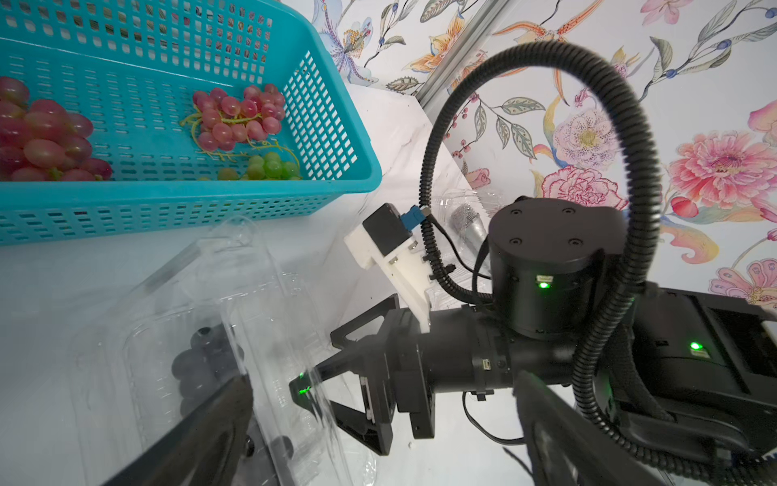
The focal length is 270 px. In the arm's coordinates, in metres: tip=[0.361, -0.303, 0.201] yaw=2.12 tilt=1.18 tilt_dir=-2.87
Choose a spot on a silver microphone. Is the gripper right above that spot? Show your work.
Silver microphone: at (465, 218)
Going straight down, the gripper lands at: (254, 423)
Offset right in the image ≈ 0.279 m
Offset up in the image ≈ 0.304 m
Image right, in the arm's axes = (cos(yaw), sin(yaw)) = (cos(2.12), sin(2.12)) = (-0.522, 0.853)
Image up, in the arm's axes = (-sin(yaw), cos(yaw)) = (-0.853, -0.522)
Move = offset right × image right + offset up × image up = 0.279 × (-0.522, 0.853) + 0.304 × (-0.853, -0.522) = (-0.405, 0.079) m
New position = tip + move = (0.361, -0.303) + (-0.405, 0.079) = (-0.044, -0.224) m
Length of the move = √((-0.405)² + 0.079²) = 0.413 m
Lined up (within 0.02 m)? 0.413 ≥ 0.02, so no
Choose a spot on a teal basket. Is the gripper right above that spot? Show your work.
Teal basket: at (119, 59)
Going straight down, the gripper lands at: (254, 423)
Offset right in the image ≈ -0.219 m
Offset up in the image ≈ 0.297 m
Image right, in the arm's axes = (cos(yaw), sin(yaw)) = (cos(2.12), sin(2.12)) = (-0.522, 0.853)
Image up, in the arm's axes = (-sin(yaw), cos(yaw)) = (-0.853, -0.522)
Move = offset right × image right + offset up × image up = -0.219 × (-0.522, 0.853) + 0.297 × (-0.853, -0.522) = (-0.139, -0.342) m
New position = tip + move = (0.361, -0.303) + (-0.139, -0.342) = (0.222, -0.645) m
Length of the move = √((-0.139)² + (-0.342)²) = 0.369 m
Lined up (within 0.02 m)? 0.369 ≥ 0.02, so no
